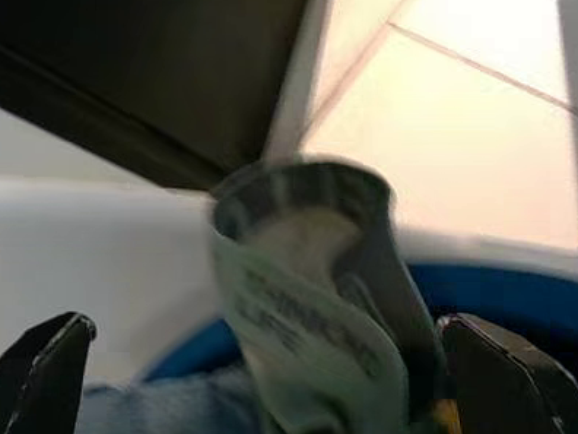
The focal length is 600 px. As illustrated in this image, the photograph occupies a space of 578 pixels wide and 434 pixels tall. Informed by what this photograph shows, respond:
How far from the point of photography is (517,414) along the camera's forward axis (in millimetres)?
88

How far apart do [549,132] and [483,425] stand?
87.3cm

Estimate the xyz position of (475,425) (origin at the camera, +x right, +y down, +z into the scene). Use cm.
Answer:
(3.0, 3.4, 10.0)

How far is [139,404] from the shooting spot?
0.180 metres

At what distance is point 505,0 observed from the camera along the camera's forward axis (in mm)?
1002

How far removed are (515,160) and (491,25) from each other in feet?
0.795

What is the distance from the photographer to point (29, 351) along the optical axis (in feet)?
0.284

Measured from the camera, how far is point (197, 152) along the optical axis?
0.932m

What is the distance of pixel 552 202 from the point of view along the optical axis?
33.58 inches

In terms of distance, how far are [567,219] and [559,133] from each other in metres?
0.128

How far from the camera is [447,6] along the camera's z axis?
41.74 inches

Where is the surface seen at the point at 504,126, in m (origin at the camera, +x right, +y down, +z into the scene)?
(0.314, -0.132, 0.927)

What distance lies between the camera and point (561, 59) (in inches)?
36.28

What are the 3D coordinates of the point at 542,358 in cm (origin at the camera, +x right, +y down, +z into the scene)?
(3.7, 2.1, 9.1)

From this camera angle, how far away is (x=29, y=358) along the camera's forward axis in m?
0.084
